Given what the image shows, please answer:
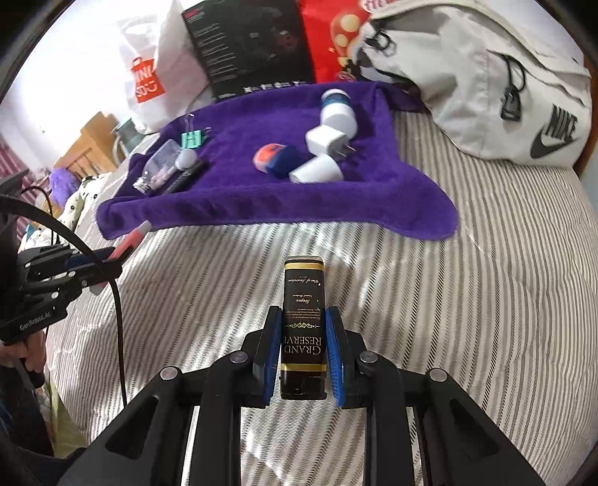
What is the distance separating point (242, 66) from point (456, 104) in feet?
1.13

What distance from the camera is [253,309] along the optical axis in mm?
151

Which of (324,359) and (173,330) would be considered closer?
(324,359)

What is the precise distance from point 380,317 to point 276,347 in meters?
0.07

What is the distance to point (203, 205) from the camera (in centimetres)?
17.5

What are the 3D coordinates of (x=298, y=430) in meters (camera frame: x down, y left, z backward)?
(0.103, 0.003, -0.106)

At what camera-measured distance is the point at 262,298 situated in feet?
0.50

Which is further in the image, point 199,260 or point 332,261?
point 199,260

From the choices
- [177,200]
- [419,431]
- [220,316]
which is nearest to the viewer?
[419,431]

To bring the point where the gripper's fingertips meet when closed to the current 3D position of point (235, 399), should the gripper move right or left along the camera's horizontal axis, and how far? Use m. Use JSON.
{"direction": "left", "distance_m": 0.022}

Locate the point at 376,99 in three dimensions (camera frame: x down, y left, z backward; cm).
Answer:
(-17.7, -8.2, -20.9)

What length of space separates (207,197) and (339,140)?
0.400ft

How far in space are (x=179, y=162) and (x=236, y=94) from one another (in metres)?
0.23

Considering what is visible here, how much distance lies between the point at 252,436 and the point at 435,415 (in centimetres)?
11.2

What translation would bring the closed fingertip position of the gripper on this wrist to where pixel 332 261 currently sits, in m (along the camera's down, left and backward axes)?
(-0.032, -0.018, -0.027)

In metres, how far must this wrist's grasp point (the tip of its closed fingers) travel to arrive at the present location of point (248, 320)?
0.04

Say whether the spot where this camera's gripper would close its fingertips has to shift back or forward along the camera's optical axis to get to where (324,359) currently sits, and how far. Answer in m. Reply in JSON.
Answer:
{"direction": "back", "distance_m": 0.025}

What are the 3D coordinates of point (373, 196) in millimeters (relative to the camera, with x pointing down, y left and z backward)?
(-36, -43, -134)

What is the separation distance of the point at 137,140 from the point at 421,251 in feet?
2.21

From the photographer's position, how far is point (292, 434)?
0.10m

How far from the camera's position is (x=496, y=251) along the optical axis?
0.433ft

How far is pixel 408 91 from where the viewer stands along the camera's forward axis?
212 mm

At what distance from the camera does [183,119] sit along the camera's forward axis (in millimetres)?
302

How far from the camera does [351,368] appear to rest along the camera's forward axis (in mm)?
73

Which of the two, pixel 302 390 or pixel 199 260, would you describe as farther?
pixel 199 260

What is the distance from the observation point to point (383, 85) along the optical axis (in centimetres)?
20.9

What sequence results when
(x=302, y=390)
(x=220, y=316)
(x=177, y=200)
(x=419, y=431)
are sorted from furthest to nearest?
1. (x=177, y=200)
2. (x=220, y=316)
3. (x=302, y=390)
4. (x=419, y=431)
